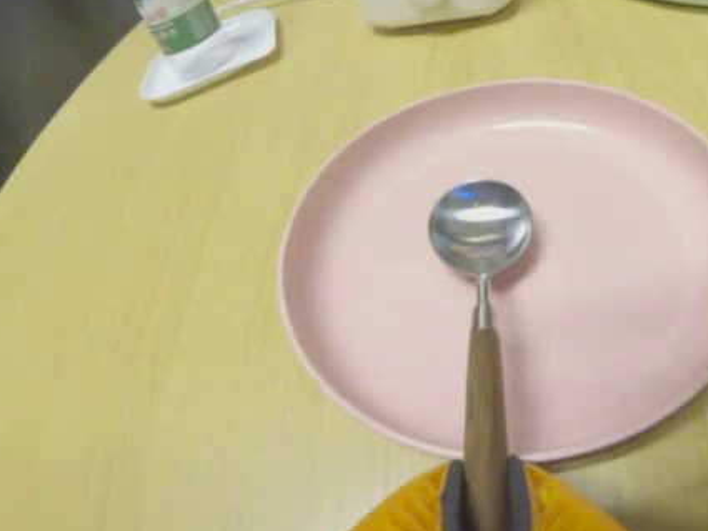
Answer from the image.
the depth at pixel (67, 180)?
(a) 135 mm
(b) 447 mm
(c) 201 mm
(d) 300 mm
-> b
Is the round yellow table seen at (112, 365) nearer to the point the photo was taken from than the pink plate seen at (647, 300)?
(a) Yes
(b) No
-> b
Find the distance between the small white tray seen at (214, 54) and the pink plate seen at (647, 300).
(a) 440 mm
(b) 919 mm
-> a
